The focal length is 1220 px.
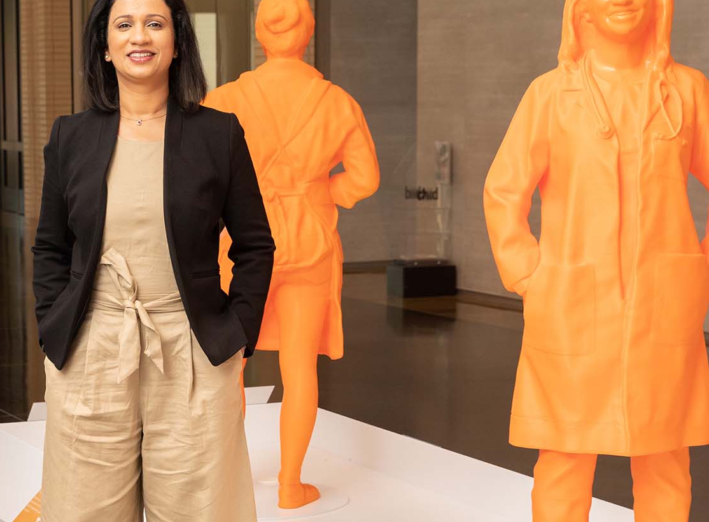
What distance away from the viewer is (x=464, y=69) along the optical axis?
1215cm

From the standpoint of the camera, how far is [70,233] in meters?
2.78

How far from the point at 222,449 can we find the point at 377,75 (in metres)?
11.7

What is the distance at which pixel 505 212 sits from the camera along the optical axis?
3.33 meters

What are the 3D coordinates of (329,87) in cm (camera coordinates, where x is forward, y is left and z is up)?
(483, 10, 69)

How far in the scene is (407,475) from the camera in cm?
515

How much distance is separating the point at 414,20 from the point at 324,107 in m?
9.74

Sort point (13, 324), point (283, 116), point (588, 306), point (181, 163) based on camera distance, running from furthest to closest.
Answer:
point (13, 324) → point (283, 116) → point (588, 306) → point (181, 163)

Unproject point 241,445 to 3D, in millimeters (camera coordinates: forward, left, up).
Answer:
(2840, 263, -430)

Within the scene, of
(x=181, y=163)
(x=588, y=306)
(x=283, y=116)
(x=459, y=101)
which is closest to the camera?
(x=181, y=163)

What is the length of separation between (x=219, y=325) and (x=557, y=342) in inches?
39.7

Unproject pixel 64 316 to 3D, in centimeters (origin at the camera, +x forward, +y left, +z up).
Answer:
(264, 63, -12)

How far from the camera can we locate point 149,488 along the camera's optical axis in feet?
9.02

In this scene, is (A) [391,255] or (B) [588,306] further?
(A) [391,255]

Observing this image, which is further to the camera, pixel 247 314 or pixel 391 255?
pixel 391 255

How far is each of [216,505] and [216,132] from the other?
836 millimetres

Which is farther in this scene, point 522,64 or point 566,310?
point 522,64

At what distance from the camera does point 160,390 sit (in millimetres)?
2686

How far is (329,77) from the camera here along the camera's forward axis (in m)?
13.7

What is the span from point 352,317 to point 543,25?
323cm

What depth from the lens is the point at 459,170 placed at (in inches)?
483

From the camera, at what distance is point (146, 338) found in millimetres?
2661

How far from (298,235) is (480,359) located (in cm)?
419
